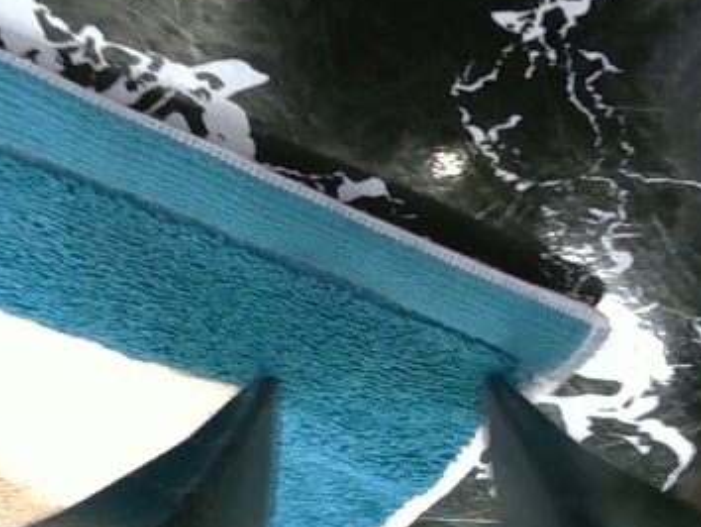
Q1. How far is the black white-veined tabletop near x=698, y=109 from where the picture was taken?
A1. approx. 0.106 m

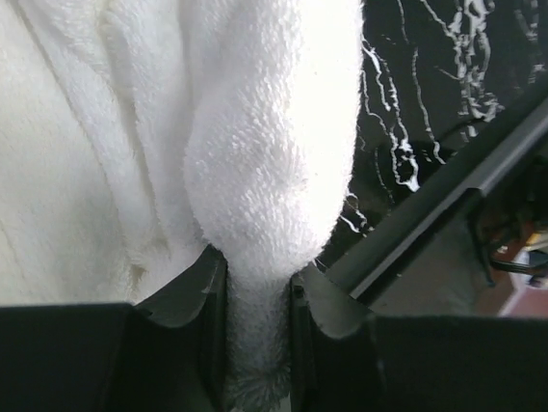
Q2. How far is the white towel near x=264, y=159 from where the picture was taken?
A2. approx. 0.099 m

